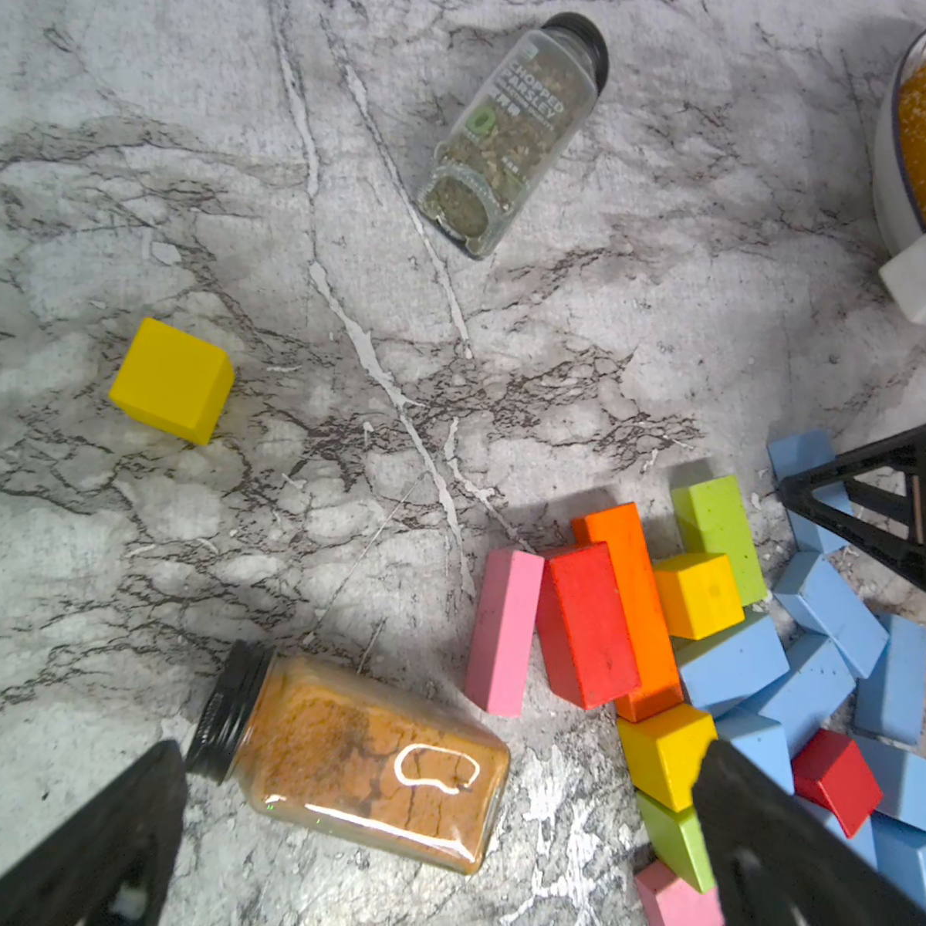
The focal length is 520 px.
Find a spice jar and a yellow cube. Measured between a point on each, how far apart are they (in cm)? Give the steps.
Spice jar: pixel (346, 757), depth ≈ 16.6 cm
Yellow cube: pixel (176, 374), depth ≈ 17.9 cm
Gap in the image plane ≈ 13.2 cm
Depth gap = 17.9 − 16.6 = 1.3 cm
Total distance = √(gap in the image plane² + depth gap²) = √(13.2² + 1.3²) = 13.3 cm
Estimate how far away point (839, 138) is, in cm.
33.1
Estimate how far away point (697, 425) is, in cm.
27.2
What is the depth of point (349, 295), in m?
0.229
